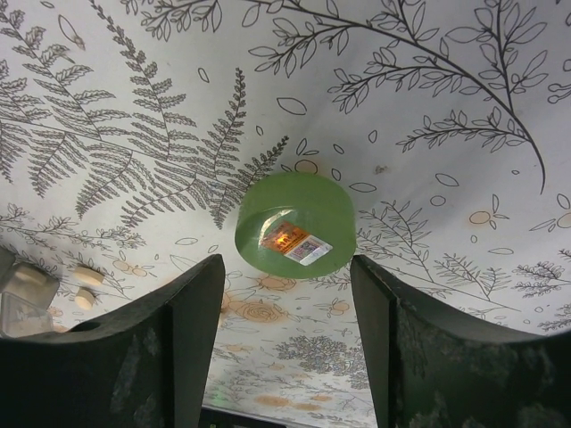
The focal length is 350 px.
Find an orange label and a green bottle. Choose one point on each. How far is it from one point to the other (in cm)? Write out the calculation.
Orange label: at (282, 238), depth ≈ 13.5 cm
Green bottle: at (296, 218), depth ≈ 12.7 cm
Gap across the image ≈ 1.0 cm
Depth gap = 13.5 - 12.7 = 0.8 cm
Distance = √(gap across the image² + depth gap²) = √(1.0² + 0.8²) = 1.3 cm
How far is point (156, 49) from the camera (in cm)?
10.5
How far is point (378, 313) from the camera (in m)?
0.104
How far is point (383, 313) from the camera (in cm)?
9.9
